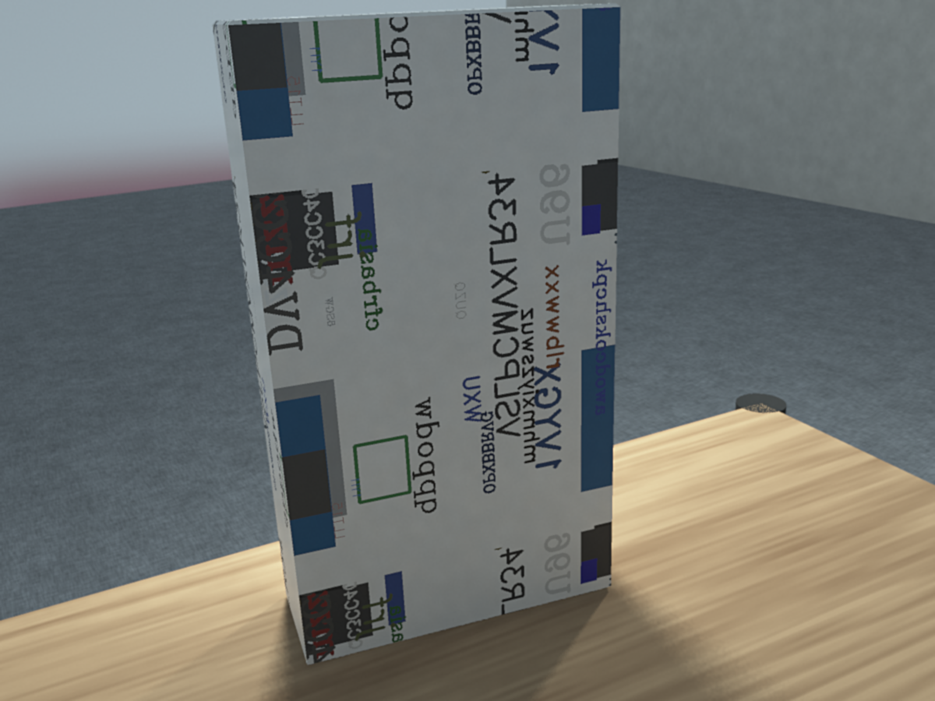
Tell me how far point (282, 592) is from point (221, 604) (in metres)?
0.018

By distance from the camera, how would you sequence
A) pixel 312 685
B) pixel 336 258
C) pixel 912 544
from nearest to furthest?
pixel 336 258, pixel 312 685, pixel 912 544

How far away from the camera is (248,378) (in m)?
2.023

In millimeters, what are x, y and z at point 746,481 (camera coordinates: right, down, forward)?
(101, 47, 335)

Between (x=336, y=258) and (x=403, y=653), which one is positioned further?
(x=403, y=653)

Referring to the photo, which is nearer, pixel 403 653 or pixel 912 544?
pixel 403 653

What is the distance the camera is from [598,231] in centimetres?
23.7

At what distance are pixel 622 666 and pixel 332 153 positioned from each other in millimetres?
151

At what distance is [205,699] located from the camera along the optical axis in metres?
0.239

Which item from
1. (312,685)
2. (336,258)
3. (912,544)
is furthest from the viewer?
(912,544)

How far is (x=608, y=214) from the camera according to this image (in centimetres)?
23.7

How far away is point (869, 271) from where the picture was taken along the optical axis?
2592 millimetres

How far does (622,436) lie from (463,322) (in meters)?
1.483

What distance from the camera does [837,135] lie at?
3332 millimetres

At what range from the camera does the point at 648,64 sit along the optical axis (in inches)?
161.52

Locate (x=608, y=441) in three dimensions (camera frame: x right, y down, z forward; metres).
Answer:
(0.040, 0.025, 0.260)

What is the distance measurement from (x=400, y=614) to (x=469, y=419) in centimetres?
5.9

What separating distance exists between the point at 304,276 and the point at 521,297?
5.6 centimetres

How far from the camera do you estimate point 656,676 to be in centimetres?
24.1

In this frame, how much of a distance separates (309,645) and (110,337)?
7.361ft

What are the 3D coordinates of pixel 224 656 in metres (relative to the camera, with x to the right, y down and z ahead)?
(-0.067, 0.085, 0.255)

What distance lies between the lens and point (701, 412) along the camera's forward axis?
5.781ft
